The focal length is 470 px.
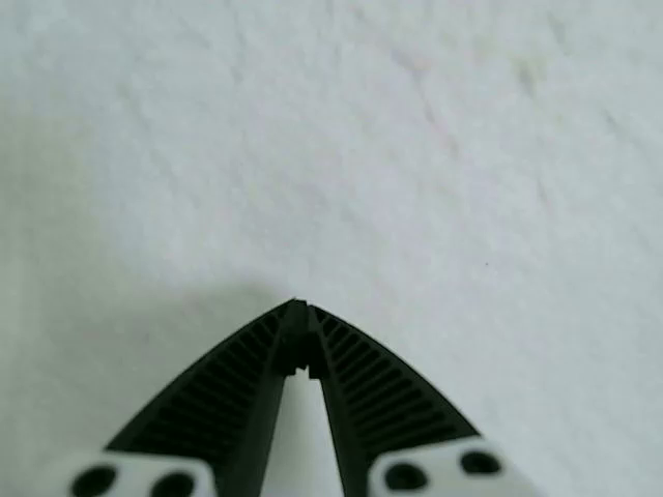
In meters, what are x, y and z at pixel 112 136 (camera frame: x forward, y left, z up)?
(0.144, 0.067, 0.035)

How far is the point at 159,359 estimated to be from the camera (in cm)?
13.6

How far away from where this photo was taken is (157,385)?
136 millimetres

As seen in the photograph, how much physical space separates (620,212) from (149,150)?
14.0 centimetres

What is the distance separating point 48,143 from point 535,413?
16.4cm

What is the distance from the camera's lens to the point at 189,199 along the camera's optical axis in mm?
141

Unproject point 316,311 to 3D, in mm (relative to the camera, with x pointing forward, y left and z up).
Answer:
(123, 4, -16)

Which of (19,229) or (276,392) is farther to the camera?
(19,229)

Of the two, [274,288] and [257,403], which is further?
[274,288]

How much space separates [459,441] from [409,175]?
0.080 m

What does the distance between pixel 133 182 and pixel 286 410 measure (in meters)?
0.082

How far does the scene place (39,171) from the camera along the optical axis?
144 millimetres

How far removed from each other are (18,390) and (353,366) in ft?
0.341

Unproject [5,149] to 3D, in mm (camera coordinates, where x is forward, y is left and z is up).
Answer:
(146, 101, 31)

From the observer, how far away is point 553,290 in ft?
0.438

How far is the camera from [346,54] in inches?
5.67

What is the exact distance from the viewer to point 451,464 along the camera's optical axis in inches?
2.93

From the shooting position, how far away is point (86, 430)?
0.442ft

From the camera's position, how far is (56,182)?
0.471ft

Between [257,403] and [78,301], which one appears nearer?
[257,403]

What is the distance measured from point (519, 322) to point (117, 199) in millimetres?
124
